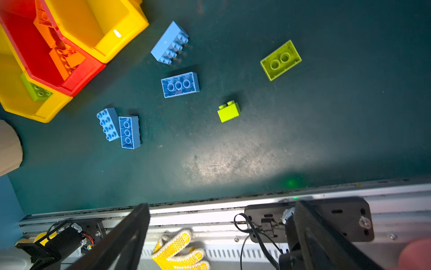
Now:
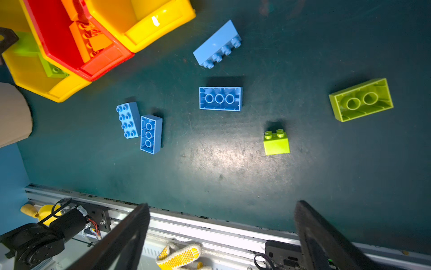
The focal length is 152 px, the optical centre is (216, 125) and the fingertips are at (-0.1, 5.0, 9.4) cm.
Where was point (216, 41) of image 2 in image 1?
[166, 39]
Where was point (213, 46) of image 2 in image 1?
[165, 44]
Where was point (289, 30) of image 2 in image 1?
[221, 22]
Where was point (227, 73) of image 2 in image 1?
[183, 65]
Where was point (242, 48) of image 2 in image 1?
[191, 43]
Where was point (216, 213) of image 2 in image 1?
[198, 193]
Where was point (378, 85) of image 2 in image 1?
[287, 46]
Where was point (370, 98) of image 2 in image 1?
[285, 57]
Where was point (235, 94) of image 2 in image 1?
[189, 79]
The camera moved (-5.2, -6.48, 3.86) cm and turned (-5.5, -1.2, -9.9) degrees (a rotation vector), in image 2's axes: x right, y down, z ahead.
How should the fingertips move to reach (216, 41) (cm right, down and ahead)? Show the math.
In image 1: (166, 39)
Lens distortion: small
Without the rotation = (166, 39) rotated by (5.5, 1.2, 9.9) degrees = (184, 12)
Shift in x = 184 - 216 = -32 px
Pixels from centre = 184 - 216 = -32 px
Depth = (focal length * move right - pixels from centre * move ahead) / shift = (152 * (-5.2) - (-32) * 3.86) / (-32) = (-790.4 - (-123.52)) / (-32) = -666.88 / (-32) = 20.8 cm
Right of the camera: about 0.0 cm
Down from the camera: about -10.6 cm
From the fingertips = (right, down, depth) - fingertips = (0.0, -10.6, 20.8) - (-0.1, 5.0, 9.4) = (0.1, -15.6, 11.4) cm
If I closed now, would that point be between the fingertips? no
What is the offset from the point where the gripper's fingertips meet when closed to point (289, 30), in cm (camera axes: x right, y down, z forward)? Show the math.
In image 1: (221, 22)
Lens distortion: small
Without the rotation = (221, 22) rotated by (5.5, 1.2, 9.9) degrees = (245, 2)
Shift in x = 245 - 289 = -44 px
Pixels from centre = 245 - 216 = 29 px
Depth = (focal length * move right - pixels from centre * move ahead) / shift = (152 * (-5.2) - 29 * 3.86) / (-44) = (-790.4 - 111.94) / (-44) = -902.34 / (-44) = 20.5 cm
Right of the camera: about 9.8 cm
Down from the camera: about -11.9 cm
From the fingertips = (right, down, depth) - fingertips = (9.8, -11.9, 20.5) - (-0.1, 5.0, 9.4) = (9.9, -16.9, 11.1) cm
If I closed now, would that point be between the fingertips? no
